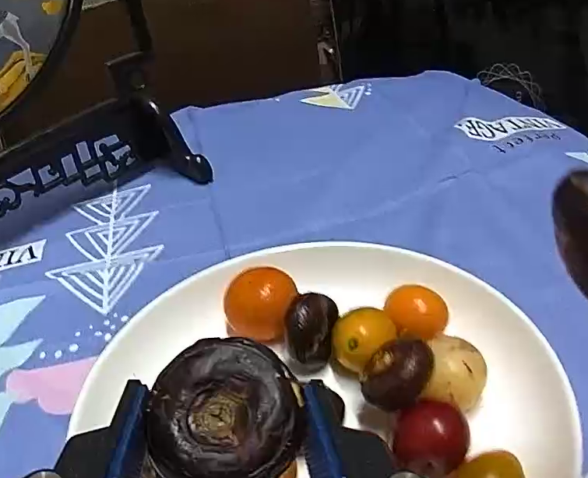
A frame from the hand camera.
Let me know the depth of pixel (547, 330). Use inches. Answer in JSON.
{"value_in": 11.0}
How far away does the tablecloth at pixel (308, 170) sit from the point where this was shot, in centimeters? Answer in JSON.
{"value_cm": 47.5}
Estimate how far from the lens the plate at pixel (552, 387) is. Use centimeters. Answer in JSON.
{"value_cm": 21.4}
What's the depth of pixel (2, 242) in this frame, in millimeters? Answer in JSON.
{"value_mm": 418}
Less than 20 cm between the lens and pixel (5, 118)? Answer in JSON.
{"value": false}
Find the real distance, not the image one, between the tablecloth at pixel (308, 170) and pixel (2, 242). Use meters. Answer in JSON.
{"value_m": 0.318}
